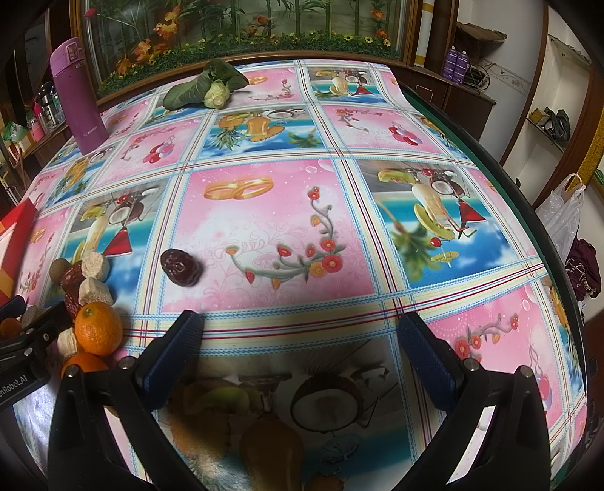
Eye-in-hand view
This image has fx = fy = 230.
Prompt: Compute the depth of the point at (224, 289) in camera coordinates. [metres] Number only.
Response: 0.120

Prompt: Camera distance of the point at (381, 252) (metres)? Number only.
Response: 0.135

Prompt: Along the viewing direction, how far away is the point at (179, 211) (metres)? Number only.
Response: 0.154

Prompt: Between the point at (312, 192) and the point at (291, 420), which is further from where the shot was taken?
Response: point at (312, 192)

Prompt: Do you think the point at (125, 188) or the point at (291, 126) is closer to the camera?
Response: point at (125, 188)

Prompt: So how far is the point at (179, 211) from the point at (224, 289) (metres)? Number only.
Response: 0.077

